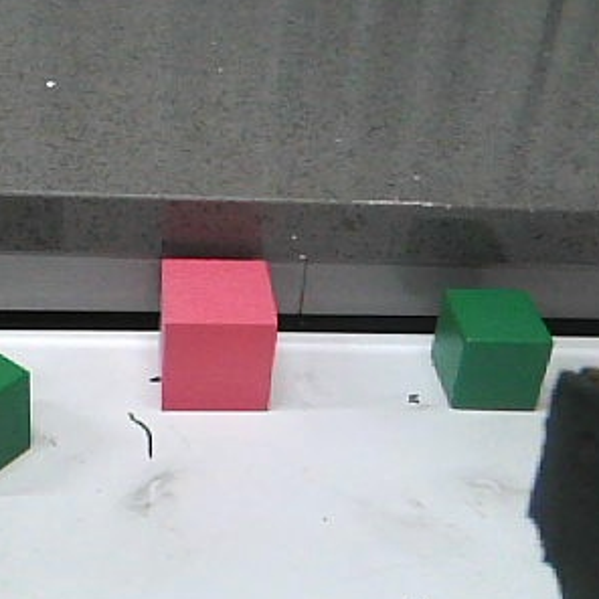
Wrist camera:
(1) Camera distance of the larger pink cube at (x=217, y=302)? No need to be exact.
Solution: The depth is 52 cm.
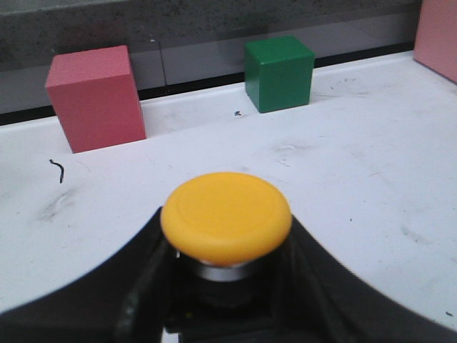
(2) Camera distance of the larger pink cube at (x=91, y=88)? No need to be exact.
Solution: The depth is 25 cm.
